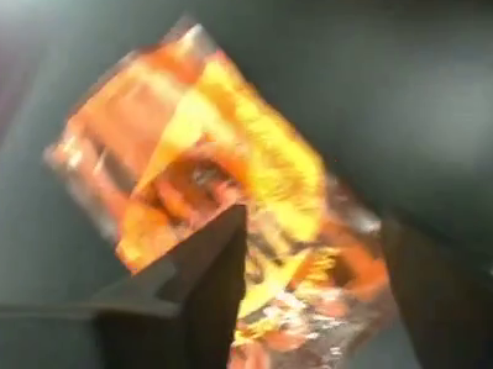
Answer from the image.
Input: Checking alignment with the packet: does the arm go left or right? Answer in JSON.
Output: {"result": "left"}
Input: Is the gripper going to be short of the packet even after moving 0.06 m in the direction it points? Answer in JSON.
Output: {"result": false}
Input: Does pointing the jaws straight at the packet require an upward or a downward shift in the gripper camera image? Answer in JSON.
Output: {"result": "up"}
